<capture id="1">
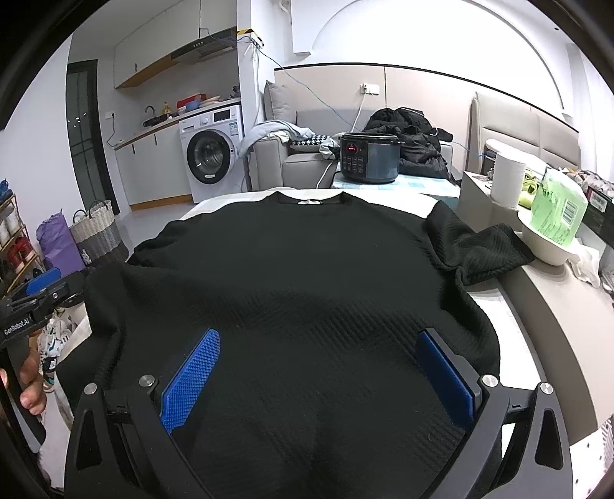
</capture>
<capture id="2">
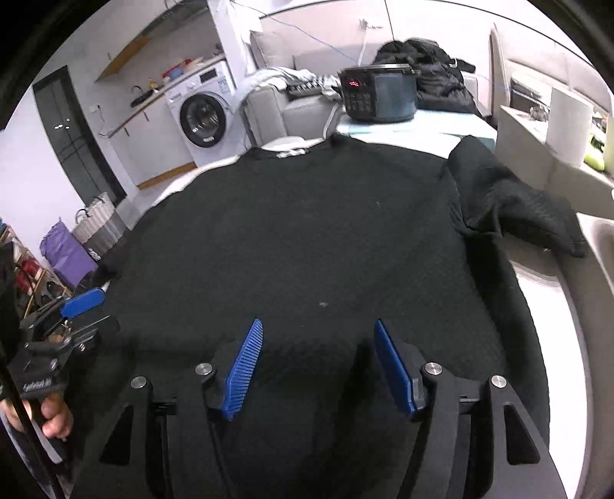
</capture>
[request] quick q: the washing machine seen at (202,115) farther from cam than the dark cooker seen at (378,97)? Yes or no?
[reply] Yes.
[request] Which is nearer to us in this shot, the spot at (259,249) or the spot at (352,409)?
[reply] spot at (352,409)
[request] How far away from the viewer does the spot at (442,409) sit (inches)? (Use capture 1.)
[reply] 6.3
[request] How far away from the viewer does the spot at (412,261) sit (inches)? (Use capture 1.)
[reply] 12.7
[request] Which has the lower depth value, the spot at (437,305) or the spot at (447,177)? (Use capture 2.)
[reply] spot at (437,305)
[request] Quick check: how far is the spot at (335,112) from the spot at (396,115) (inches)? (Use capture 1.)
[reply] 24.5
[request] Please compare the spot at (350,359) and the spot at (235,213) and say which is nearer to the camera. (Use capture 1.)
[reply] spot at (350,359)
